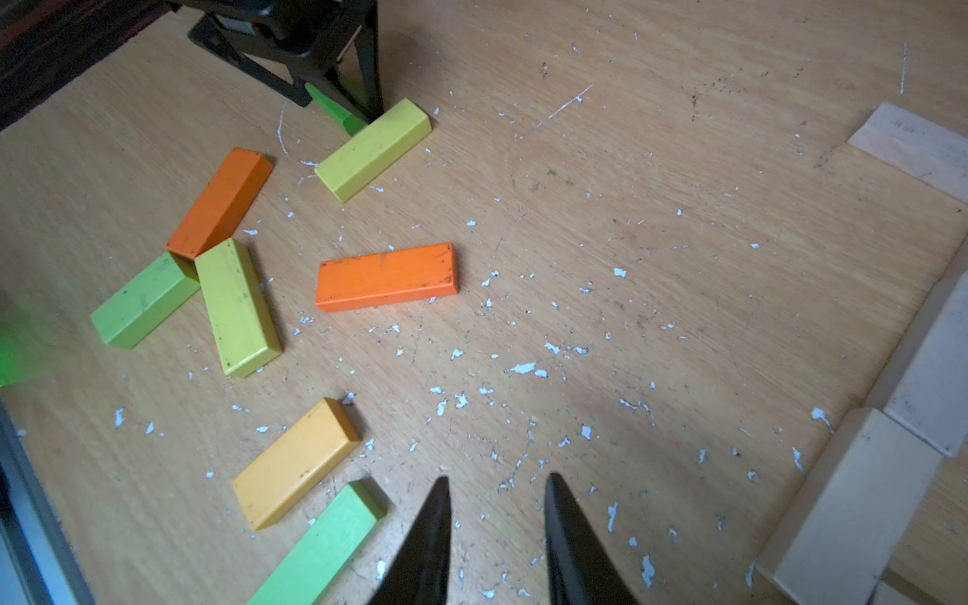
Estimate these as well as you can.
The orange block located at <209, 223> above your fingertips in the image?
yes

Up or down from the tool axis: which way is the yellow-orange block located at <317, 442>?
down

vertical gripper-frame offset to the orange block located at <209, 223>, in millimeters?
25 mm up

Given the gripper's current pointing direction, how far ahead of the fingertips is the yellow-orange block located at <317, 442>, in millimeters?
~66 mm

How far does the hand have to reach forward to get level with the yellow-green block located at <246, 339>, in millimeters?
~111 mm

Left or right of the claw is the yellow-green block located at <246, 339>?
left

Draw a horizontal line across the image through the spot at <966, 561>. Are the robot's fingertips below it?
no

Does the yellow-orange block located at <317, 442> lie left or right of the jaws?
left

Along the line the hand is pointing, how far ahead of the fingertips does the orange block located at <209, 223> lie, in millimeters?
~175 mm

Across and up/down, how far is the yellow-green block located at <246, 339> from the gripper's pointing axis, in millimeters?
150 mm left, then 24 mm down

